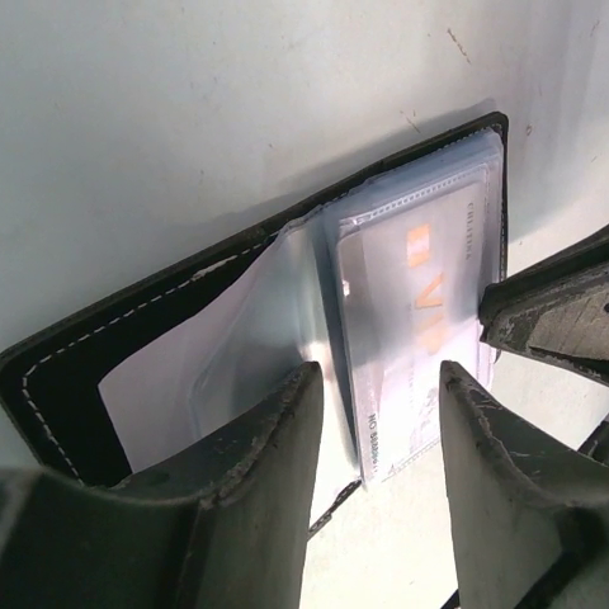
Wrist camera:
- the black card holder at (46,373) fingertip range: 7.9 cm
